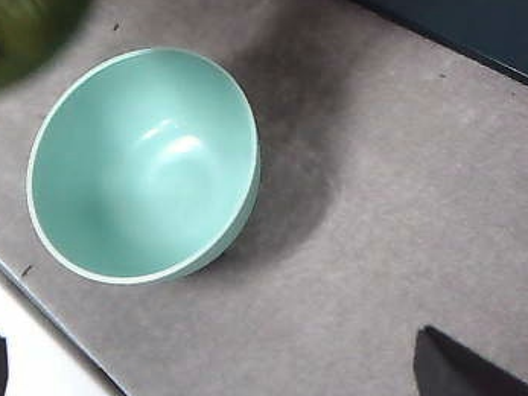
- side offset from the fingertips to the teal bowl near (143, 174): 3.8 cm left
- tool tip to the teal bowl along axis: 25.6 cm
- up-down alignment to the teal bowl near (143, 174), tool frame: 6.0 cm down
